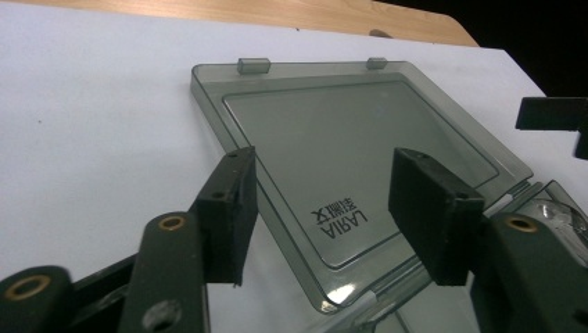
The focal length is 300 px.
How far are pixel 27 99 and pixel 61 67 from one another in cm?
2.3

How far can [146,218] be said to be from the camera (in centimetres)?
12.1

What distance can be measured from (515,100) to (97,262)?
0.44 meters

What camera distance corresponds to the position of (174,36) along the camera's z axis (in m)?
0.18

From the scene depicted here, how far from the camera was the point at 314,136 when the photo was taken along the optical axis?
18.3cm

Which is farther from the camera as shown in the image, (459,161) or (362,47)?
(362,47)

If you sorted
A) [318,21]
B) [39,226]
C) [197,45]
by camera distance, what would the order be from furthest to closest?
[318,21], [197,45], [39,226]

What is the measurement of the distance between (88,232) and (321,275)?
0.309 ft

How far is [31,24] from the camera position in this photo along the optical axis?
14.4 centimetres

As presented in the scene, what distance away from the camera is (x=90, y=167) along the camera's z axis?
12.2 cm

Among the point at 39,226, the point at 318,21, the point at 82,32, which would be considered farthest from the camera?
the point at 318,21

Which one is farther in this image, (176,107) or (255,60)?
(255,60)

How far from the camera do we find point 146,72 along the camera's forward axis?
158 millimetres

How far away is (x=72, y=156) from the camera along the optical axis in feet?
0.40

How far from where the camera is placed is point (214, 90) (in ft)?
0.56

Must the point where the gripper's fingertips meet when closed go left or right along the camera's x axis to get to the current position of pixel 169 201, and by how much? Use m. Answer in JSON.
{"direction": "left", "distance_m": 0.063}

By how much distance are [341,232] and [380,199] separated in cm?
3.9

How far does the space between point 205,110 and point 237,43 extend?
68 millimetres

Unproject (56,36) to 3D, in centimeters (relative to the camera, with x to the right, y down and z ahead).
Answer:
(-11.6, -6.4, 14.6)

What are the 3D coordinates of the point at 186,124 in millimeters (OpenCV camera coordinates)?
(-54, -21, 152)

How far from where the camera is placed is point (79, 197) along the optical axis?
11.5 centimetres

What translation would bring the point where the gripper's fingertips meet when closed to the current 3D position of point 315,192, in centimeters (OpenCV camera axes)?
(0.2, 0.6, 4.6)

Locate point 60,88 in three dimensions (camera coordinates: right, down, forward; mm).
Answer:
(-105, -35, 134)

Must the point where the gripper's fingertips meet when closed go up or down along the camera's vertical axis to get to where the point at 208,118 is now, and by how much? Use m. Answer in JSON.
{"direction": "up", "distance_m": 0.033}

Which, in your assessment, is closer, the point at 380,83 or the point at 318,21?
the point at 380,83

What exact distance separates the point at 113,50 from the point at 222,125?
0.230 ft

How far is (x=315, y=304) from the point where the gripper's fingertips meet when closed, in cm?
5.5
